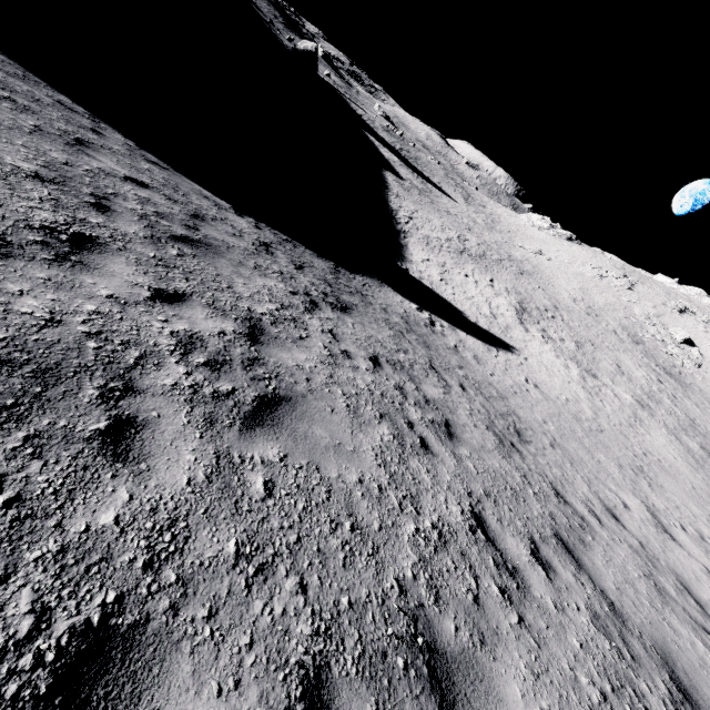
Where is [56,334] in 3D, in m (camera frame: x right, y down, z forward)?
(-2.31, -0.16, 2.74)

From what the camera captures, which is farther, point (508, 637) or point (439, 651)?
point (508, 637)

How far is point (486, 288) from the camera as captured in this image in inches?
1134

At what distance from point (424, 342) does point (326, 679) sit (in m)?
11.1

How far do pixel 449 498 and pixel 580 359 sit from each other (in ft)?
82.7

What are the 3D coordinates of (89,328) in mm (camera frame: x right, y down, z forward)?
(-2254, -221, 3012)

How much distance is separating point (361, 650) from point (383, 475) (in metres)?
1.88

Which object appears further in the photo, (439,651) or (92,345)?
(92,345)

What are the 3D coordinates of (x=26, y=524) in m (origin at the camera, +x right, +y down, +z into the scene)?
(-1.59, 0.82, 1.71)

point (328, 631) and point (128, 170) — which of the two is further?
point (128, 170)

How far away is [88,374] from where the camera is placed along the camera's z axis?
264 centimetres

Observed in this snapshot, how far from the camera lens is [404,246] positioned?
26.8 meters

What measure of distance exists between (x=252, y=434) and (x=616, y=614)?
538 cm

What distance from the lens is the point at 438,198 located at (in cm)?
5488

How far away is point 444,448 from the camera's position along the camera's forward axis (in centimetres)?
580

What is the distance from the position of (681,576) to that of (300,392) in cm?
920

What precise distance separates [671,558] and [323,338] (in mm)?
9345

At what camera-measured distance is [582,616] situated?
4.18m

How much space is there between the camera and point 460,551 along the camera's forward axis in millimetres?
3773

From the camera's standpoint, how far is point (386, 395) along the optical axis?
20.3 feet

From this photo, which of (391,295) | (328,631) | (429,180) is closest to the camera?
(328,631)

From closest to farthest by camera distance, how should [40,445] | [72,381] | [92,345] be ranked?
1. [40,445]
2. [72,381]
3. [92,345]

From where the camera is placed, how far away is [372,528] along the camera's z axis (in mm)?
3232
